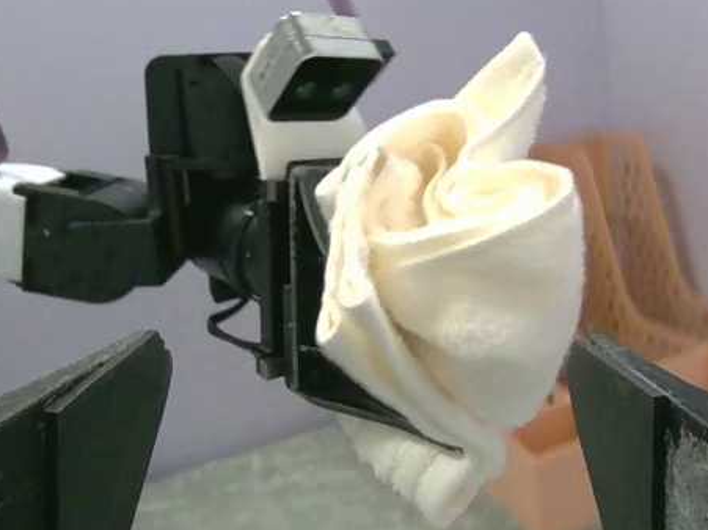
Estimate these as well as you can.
Input: Camera-to-spot at (576, 80) range, in inches? Roughly is fine. Leave out the unit.
Output: 34
Input: If I'm looking through this camera, how far away is the spot at (474, 190), in inches? Roughly is fine. Leave out the unit.
Output: 8
Input: Tell me by how much the spot at (540, 347) is farther from the camera than the spot at (62, 507). (Unit: inches) Roughly is fine. Leave out the unit.
Output: 4
